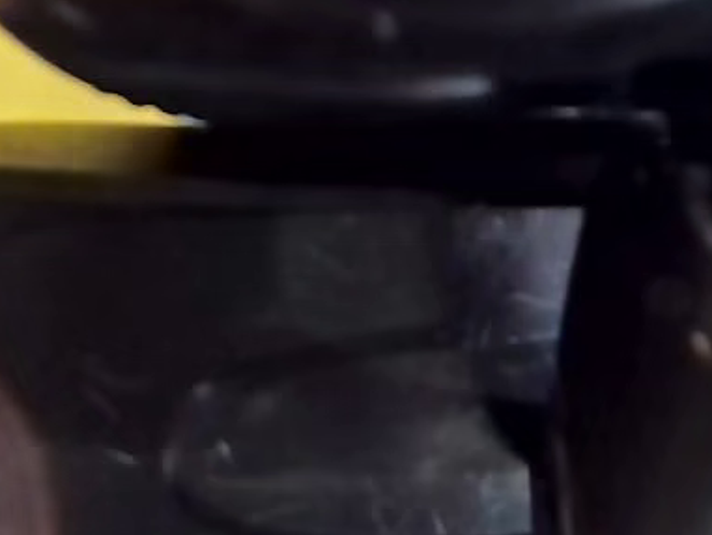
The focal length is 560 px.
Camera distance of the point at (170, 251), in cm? 9.1
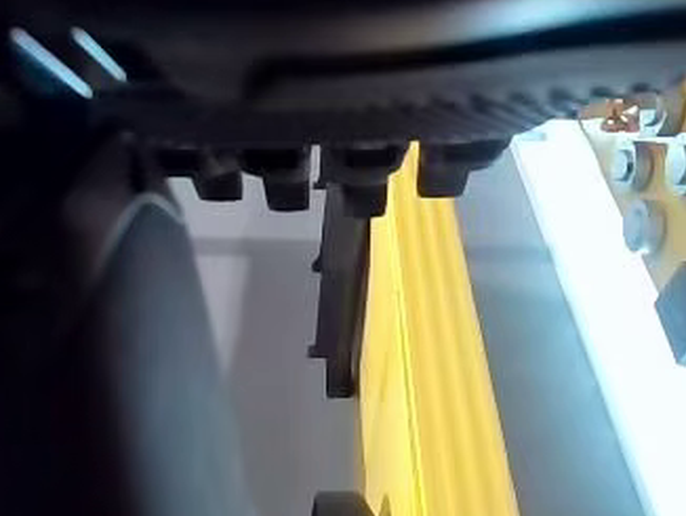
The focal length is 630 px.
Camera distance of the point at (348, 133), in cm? 7.4
